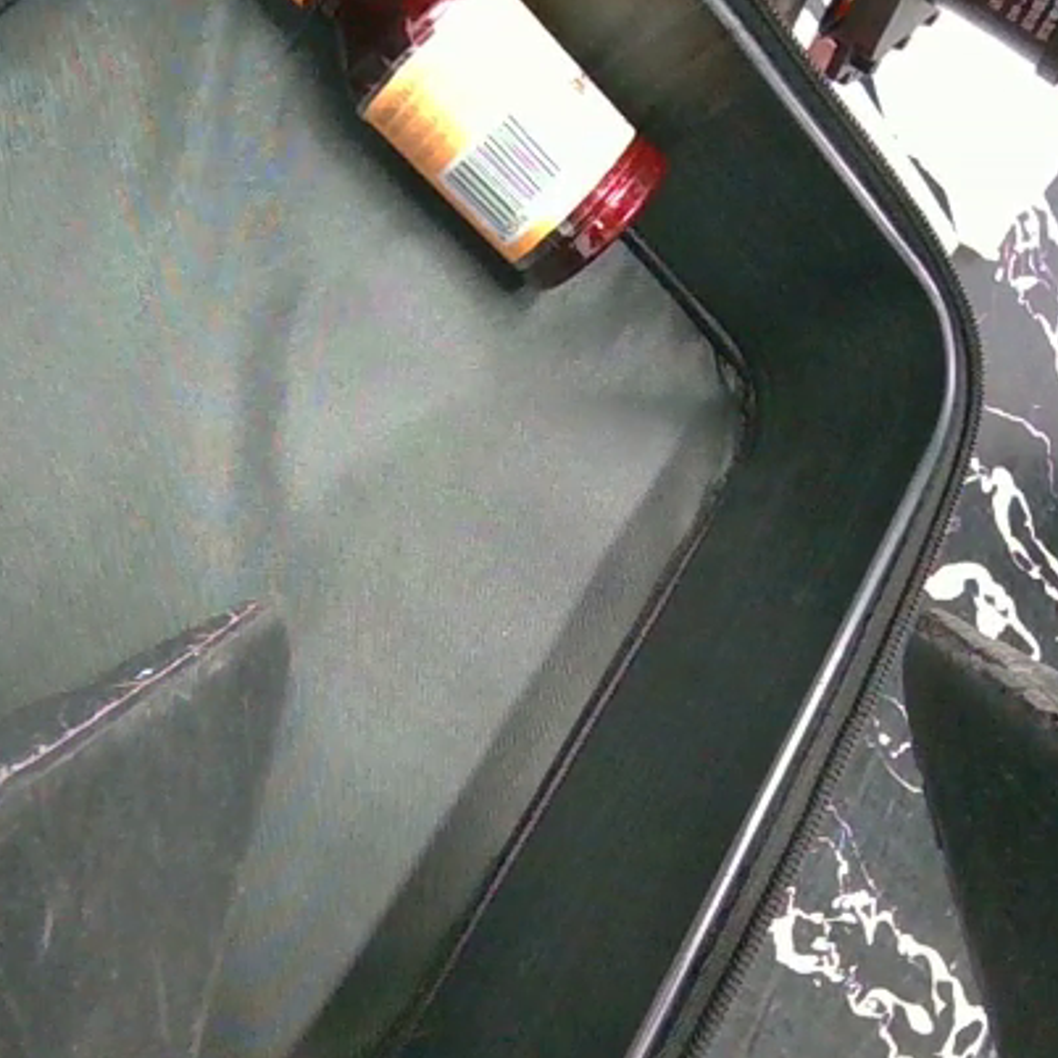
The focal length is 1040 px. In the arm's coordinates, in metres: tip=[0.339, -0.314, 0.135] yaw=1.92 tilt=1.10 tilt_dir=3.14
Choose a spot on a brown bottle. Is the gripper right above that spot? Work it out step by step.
Brown bottle: at (461, 80)
Going straight down, the gripper lands at: (326, 628)
Error right in the picture: about 0.009 m
Error up in the picture: about 0.119 m
Picture right, in the arm's axes = (cos(yaw), sin(yaw)) = (cos(1.92), sin(1.92)) = (-0.342, 0.940)
Picture up, in the arm's axes = (-sin(yaw), cos(yaw)) = (-0.940, -0.342)
Move = error right * picture right + error up * picture up = 0.009 * (-0.342, 0.940) + 0.119 * (-0.940, -0.342) = (-0.115, -0.032) m
Target = tip + move = (0.339, -0.314) + (-0.115, -0.032) = (0.224, -0.346) m
Distance to move = sqrt((-0.115)^2 + (-0.032)^2) = 0.119 m
Lined up (within 0.02 m)? 0.119 >= 0.02, so no
